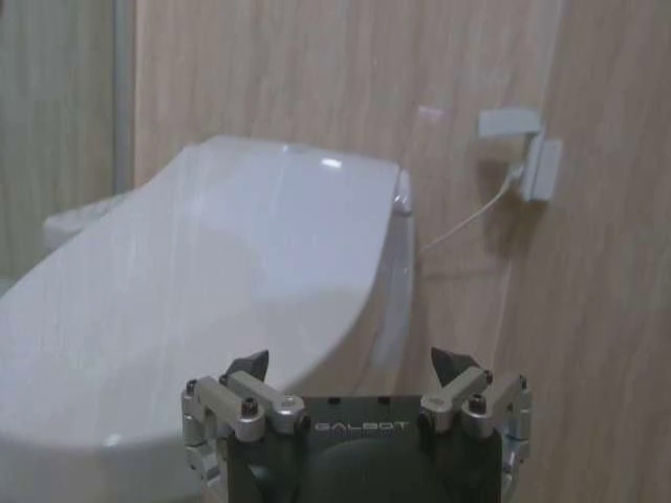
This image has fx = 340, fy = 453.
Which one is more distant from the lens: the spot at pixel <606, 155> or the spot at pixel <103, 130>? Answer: The spot at pixel <103, 130>, by depth.
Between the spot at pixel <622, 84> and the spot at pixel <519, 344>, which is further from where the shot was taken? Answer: It would be the spot at pixel <519, 344>.
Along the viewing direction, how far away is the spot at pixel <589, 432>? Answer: Its depth is about 15.1 inches.
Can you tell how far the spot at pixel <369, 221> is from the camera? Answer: Roughly 17.5 inches from the viewpoint.
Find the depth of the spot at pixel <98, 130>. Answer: Roughly 34.2 inches.
